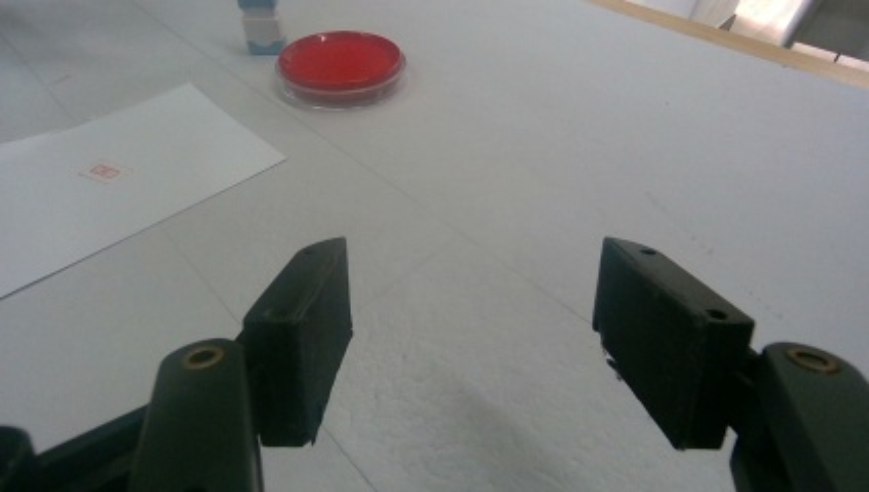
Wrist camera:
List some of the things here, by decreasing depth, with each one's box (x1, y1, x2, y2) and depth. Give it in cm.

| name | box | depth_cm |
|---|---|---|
| red petri dish | [277, 31, 404, 94] | 27.6 |
| white paper sheet | [0, 86, 285, 297] | 20.1 |

